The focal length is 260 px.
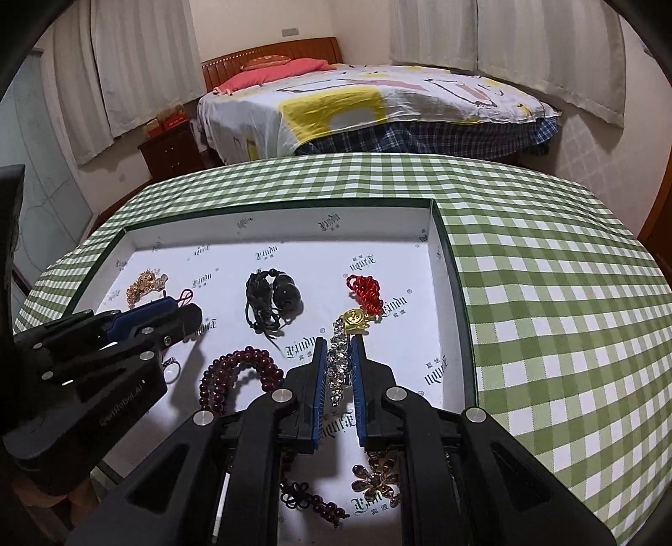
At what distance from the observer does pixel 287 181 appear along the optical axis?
325mm

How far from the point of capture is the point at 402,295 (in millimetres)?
158

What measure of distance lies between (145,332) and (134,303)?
12.5 centimetres

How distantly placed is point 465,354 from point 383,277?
0.274 feet

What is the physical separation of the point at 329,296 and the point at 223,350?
76 millimetres

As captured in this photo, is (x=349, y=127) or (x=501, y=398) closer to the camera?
(x=501, y=398)

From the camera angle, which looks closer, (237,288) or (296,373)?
(296,373)

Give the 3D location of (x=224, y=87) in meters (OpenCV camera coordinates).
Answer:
(-0.911, -1.528, 1.446)

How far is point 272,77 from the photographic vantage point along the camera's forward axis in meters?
1.41

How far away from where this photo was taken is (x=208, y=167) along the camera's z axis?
181.4 centimetres

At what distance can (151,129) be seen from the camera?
1.39 m

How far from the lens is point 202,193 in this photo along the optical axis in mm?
351

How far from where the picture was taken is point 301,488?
0.09 metres

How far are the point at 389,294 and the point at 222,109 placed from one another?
1.05 metres

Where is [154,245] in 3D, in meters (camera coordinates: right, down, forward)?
(-0.210, -0.040, 0.234)

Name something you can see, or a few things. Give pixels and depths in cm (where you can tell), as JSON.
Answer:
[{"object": "dark knotted cord", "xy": [311, 500]}, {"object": "brown flower brooch", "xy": [378, 479], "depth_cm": 8.9}, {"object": "green checked tablecloth", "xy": [546, 294], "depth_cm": 14.4}, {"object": "rhinestone chain", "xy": [339, 366]}, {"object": "red knot", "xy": [366, 294], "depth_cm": 14.9}, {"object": "gold charm", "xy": [356, 320], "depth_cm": 14.5}]

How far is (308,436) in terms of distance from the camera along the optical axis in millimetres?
64

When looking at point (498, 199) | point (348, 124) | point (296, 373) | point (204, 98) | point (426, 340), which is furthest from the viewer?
point (204, 98)
